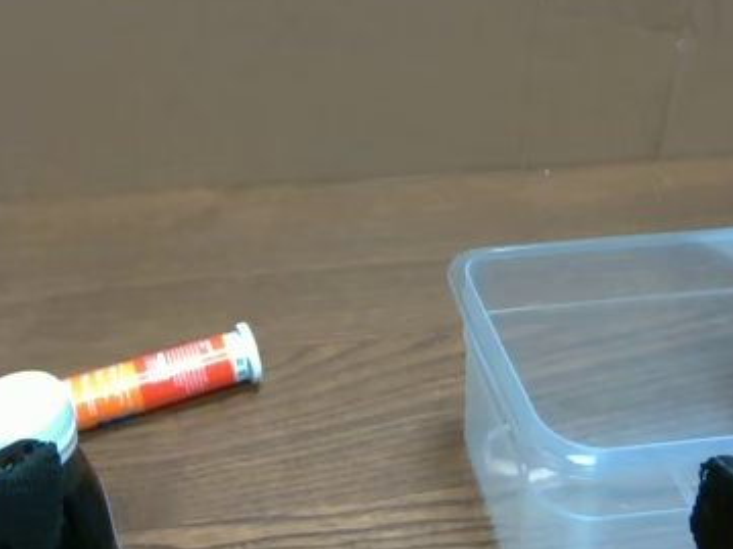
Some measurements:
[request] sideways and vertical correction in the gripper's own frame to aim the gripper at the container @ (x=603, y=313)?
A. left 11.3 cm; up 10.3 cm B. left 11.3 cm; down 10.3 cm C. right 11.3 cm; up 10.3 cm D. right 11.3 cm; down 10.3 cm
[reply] D. right 11.3 cm; down 10.3 cm
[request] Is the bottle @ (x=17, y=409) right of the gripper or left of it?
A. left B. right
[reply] A. left
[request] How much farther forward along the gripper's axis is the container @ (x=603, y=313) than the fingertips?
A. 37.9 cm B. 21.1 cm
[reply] B. 21.1 cm
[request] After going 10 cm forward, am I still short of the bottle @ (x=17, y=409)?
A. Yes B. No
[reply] B. No
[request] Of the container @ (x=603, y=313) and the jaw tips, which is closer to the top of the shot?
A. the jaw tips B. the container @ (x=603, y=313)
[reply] B. the container @ (x=603, y=313)
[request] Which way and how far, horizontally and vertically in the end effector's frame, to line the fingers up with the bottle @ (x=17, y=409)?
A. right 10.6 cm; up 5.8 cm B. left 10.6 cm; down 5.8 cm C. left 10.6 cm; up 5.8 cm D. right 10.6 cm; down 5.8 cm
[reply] B. left 10.6 cm; down 5.8 cm
